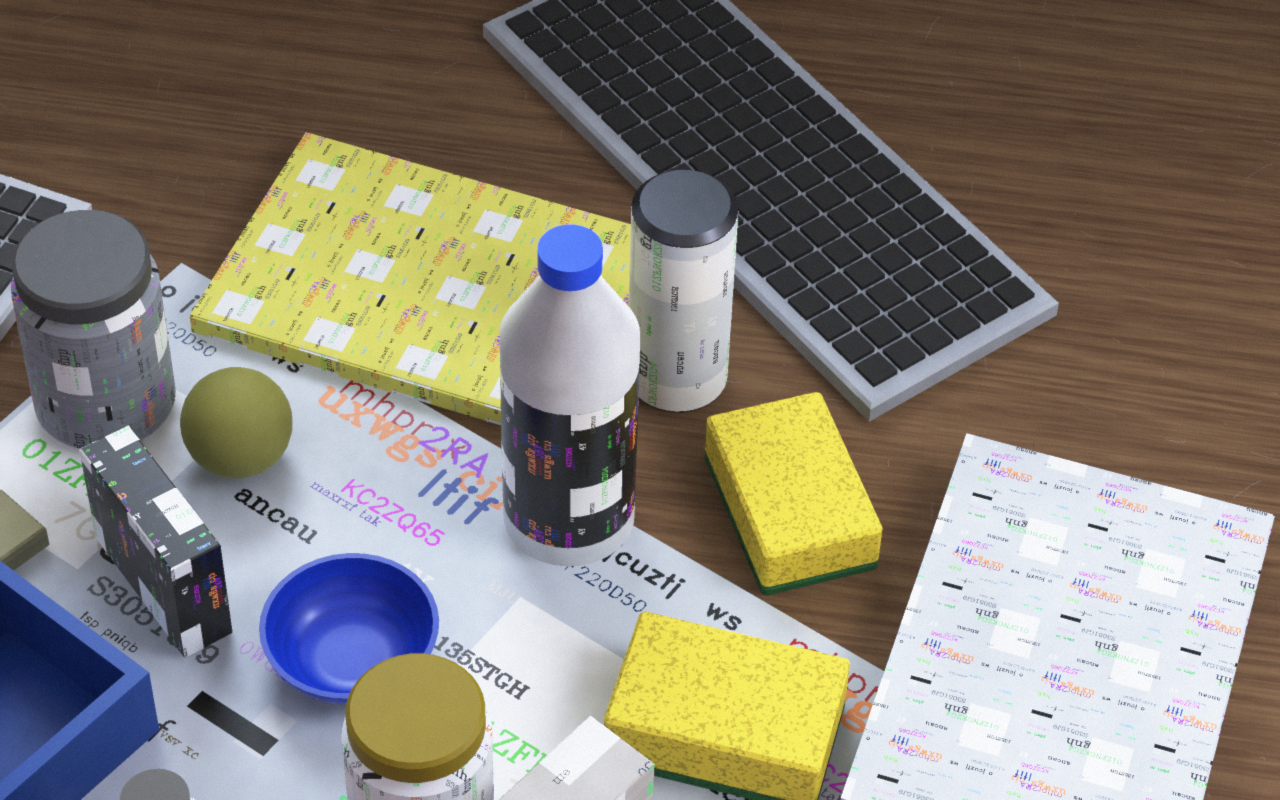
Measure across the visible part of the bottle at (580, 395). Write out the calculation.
Real size ≈ 6.6 cm
Endpoints: (500, 395), (638, 395)
Size in the image = 638 − 500 = 138 px
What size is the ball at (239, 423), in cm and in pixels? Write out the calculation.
Real size ≈ 5.6 cm
Endpoints: (180, 423), (292, 423)
Size in the image = 292 − 180 = 112 px
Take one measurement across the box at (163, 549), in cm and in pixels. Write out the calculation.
Real size ≈ 11.5 cm
Endpoints: (87, 446), (227, 635)
Size in the image = √((227 − 87)² + (635 − 446)²) = 235 px
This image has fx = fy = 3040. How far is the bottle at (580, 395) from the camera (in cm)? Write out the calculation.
Distance = focal length × real size / size in the image = 3040 × 6.6 / 138 = 145.4 cm
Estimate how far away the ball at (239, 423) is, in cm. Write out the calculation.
Distance = focal length × real size / size in the image = 3040 × 5.6 / 112 = 152.0 cm
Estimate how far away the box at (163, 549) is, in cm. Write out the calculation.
Distance = focal length × real size / size in the image = 3040 × 11.5 / 235 = 148.8 cm
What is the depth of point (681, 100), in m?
1.719
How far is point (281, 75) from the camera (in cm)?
174.9
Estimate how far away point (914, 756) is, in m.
1.412
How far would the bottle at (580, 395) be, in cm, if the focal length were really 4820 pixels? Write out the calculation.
Distance = focal length × real size / size in the image = 4820 × 6.6 / 138 = 230.5 cm
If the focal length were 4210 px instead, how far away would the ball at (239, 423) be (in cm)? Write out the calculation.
Distance = focal length × real size / size in the image = 4210 × 5.6 / 112 = 210.5 cm
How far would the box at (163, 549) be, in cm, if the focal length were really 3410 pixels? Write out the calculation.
Distance = focal length × real size / size in the image = 3410 × 11.5 / 235 = 166.9 cm
